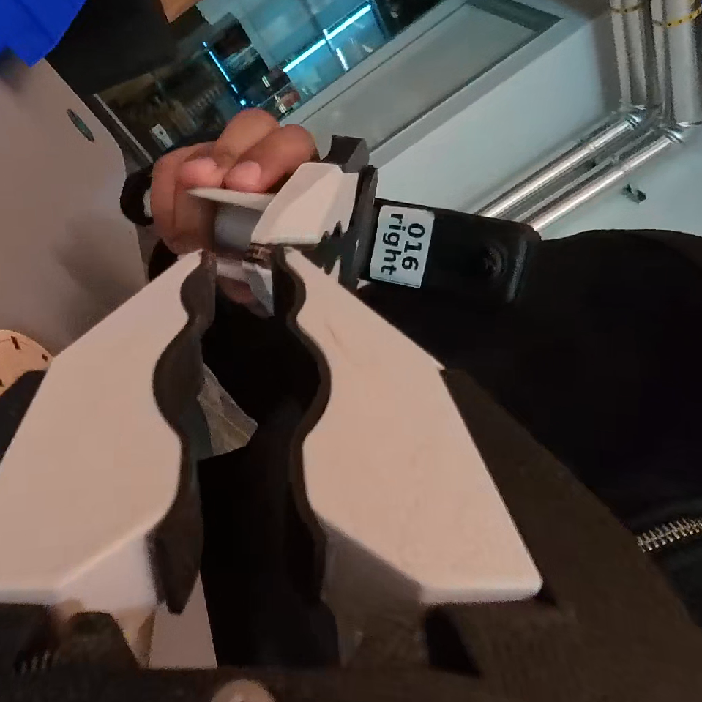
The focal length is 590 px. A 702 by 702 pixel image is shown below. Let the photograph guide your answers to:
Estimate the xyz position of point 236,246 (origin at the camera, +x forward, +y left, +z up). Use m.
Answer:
(0.196, 0.041, 0.037)

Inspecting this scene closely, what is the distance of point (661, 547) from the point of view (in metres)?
0.288

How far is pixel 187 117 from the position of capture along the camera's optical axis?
4548 mm

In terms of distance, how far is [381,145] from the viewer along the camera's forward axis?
127.39 inches

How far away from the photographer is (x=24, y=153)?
337 millimetres

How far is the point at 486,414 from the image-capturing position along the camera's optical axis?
0.093 meters

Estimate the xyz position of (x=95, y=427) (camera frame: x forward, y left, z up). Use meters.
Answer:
(0.080, 0.037, -0.011)

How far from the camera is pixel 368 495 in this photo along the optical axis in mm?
78

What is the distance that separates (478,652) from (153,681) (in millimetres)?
32

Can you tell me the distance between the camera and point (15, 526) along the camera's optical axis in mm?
66

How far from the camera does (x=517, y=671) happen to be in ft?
0.206

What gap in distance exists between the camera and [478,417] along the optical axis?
93 millimetres

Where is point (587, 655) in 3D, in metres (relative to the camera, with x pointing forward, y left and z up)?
(0.065, -0.022, -0.030)
